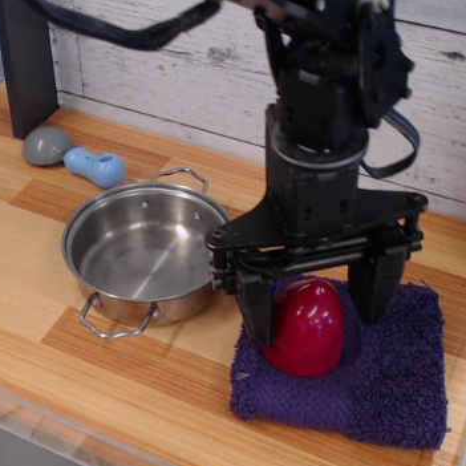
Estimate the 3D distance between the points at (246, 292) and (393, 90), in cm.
10.8
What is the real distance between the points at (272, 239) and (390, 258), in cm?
5.8
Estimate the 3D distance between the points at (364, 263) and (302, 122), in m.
0.097
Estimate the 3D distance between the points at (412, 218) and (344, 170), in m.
0.057
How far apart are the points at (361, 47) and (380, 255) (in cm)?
11.5
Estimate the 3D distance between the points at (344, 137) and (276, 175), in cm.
4.8
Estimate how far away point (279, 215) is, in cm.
36.9
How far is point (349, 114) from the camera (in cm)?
31.6
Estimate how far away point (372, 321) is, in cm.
40.1
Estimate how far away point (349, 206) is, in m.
0.350
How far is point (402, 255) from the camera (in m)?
0.371
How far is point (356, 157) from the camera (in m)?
0.324
